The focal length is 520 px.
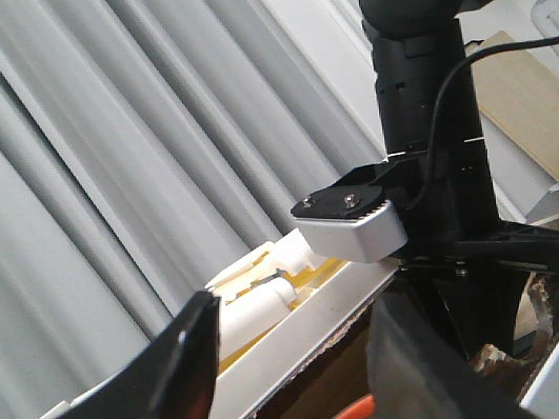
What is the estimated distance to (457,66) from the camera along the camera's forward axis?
26.8 centimetres

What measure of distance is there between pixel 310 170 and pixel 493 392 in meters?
0.96

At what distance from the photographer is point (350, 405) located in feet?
1.08

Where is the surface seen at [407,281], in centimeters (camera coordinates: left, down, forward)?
(-8.0, 4.5, 32.3)

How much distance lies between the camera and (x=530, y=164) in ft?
3.99

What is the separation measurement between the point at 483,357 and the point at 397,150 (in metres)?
0.12

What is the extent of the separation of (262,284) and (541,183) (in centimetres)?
106.0

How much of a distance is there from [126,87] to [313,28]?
42.5 centimetres

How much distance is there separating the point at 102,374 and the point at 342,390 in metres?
0.56

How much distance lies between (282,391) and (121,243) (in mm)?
593

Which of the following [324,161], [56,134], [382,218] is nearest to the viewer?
[382,218]

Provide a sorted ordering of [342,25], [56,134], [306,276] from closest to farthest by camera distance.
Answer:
1. [306,276]
2. [56,134]
3. [342,25]

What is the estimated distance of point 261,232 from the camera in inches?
37.04

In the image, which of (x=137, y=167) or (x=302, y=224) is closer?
(x=302, y=224)

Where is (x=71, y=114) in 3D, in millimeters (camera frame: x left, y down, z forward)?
(360, -166, 907)

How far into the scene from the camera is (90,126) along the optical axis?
2.979 feet

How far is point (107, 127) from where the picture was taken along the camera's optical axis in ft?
2.97

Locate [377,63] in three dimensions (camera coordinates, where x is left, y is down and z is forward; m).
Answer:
(-0.056, -0.083, 0.291)

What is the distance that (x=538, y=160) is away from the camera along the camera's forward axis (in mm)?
1220

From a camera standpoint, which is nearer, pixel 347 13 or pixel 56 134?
pixel 56 134

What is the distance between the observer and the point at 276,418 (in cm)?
31.7

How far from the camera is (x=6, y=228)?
803mm

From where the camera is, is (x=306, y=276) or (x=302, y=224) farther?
(x=306, y=276)
